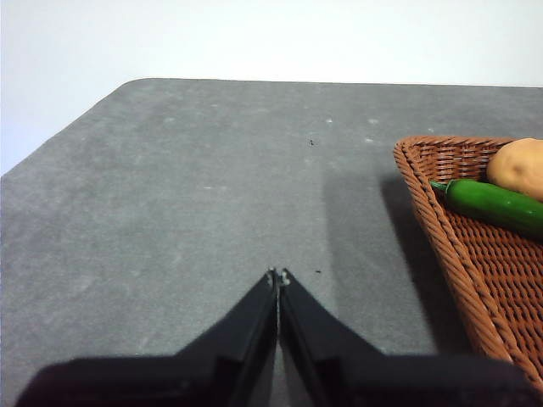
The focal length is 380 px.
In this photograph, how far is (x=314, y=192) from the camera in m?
0.407

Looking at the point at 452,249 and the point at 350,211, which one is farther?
the point at 350,211

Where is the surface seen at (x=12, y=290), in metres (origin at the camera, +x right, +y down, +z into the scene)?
(-0.194, 0.063, 0.282)

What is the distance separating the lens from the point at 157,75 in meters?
0.744

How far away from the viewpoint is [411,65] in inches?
28.86

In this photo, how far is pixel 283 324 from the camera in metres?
0.109

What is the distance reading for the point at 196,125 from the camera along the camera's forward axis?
55.3 centimetres

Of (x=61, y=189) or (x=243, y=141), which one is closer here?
(x=61, y=189)

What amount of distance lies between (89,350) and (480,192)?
31.1 centimetres

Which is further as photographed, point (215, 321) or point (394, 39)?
point (394, 39)

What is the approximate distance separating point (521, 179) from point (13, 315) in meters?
0.399

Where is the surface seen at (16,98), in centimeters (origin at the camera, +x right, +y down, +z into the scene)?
(-51.1, -20.7, 75.6)

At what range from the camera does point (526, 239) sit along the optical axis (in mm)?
310

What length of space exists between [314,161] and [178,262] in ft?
0.729

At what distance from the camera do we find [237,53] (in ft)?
2.380

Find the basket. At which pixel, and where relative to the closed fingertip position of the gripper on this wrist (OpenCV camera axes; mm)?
[440, 230], offset (103, -13, 123)

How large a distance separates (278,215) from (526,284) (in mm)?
204

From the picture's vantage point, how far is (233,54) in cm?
72.5
